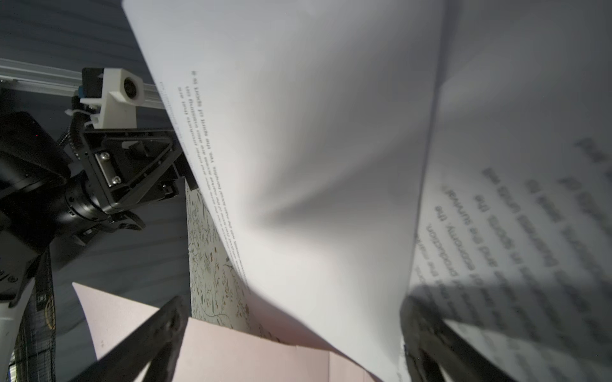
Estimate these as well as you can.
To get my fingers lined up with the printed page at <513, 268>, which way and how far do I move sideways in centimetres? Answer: 6.8 cm to the right, roughly.
